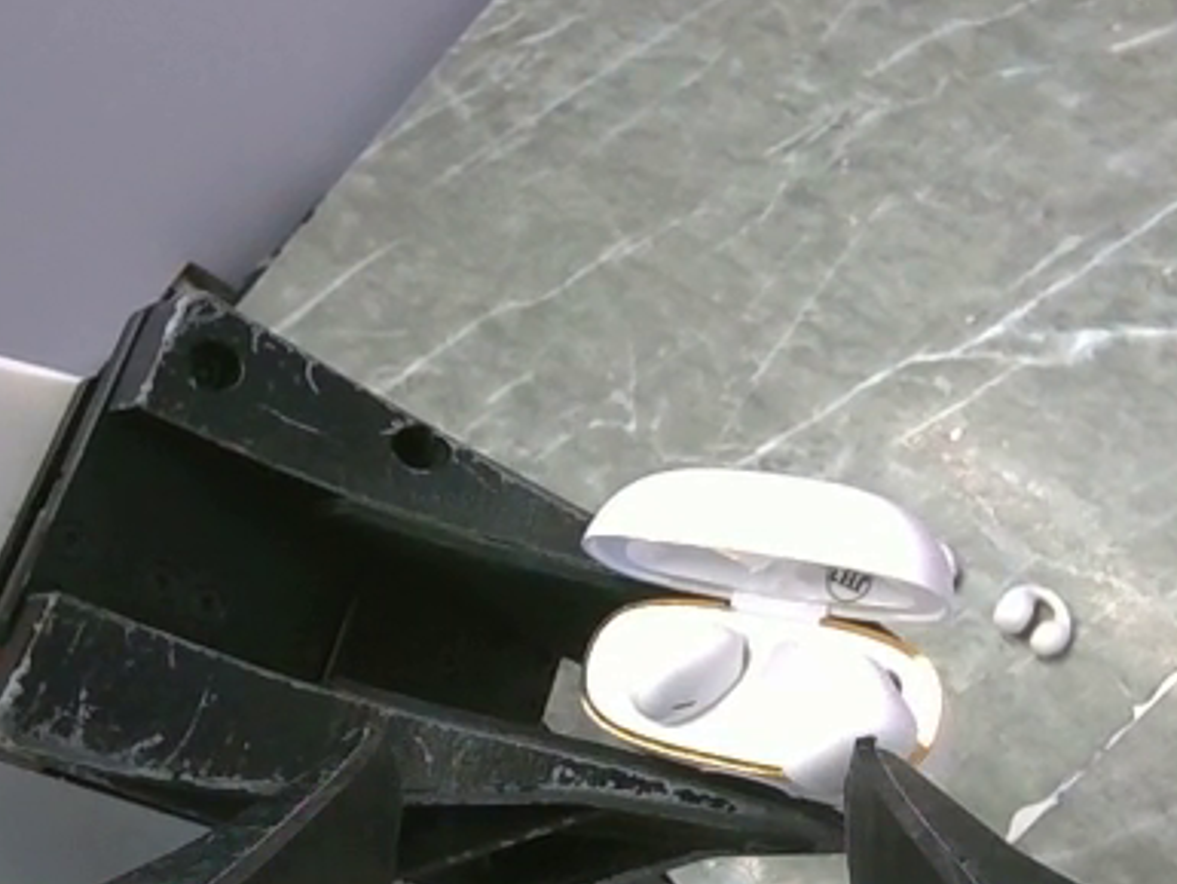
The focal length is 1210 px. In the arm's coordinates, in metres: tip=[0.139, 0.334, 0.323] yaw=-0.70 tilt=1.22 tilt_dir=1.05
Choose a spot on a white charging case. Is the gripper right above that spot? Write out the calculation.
White charging case: at (802, 567)
Where the gripper would land: (719, 807)
Gap right in the image ≈ 0.019 m
Gap up in the image ≈ 0.030 m
Image right, in the arm's axes = (cos(yaw), sin(yaw)) = (cos(-0.70), sin(-0.70)) = (0.765, -0.644)
Image up, in the arm's axes = (-sin(yaw), cos(yaw)) = (0.644, 0.765)
Move = gap right × image right + gap up × image up = 0.019 × (0.765, -0.644) + 0.030 × (0.644, 0.765) = (0.034, 0.011) m
New position = tip + move = (0.139, 0.334) + (0.034, 0.011) = (0.173, 0.345) m
Length of the move = √(0.034² + 0.011²) = 0.036 m
Lined up (within 0.02 m)? 0.036 ≥ 0.02, so no
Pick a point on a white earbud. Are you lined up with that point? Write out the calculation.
White earbud: at (1034, 613)
Where the gripper would land: (719, 807)
Gap right in the image ≈ 0.004 m
Gap up in the image ≈ 0.109 m
Image right, in the arm's axes = (cos(yaw), sin(yaw)) = (cos(-0.70), sin(-0.70)) = (0.765, -0.644)
Image up, in the arm's axes = (-sin(yaw), cos(yaw)) = (0.644, 0.765)
Move = gap right × image right + gap up × image up = 0.004 × (0.765, -0.644) + 0.109 × (0.644, 0.765) = (0.073, 0.081) m
New position = tip + move = (0.139, 0.334) + (0.073, 0.081) = (0.212, 0.415) m
Length of the move = √(0.073² + 0.081²) = 0.109 m
Lined up (within 0.02 m)? 0.109 ≥ 0.02, so no
